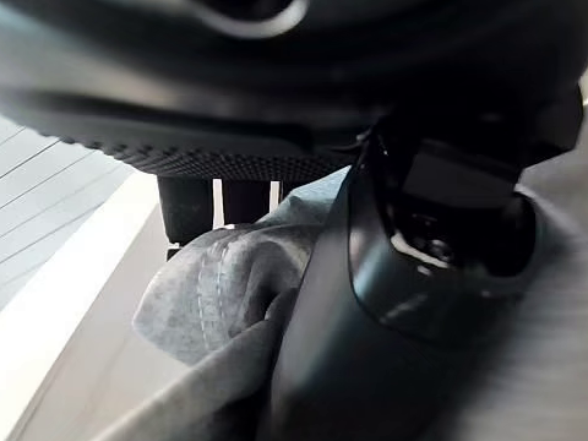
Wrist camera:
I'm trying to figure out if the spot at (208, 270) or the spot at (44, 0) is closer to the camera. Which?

the spot at (44, 0)

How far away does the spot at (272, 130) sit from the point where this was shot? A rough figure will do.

6 cm

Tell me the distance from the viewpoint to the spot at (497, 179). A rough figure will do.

6 cm

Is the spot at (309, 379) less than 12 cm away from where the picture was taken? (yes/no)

yes

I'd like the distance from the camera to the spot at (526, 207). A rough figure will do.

6 cm

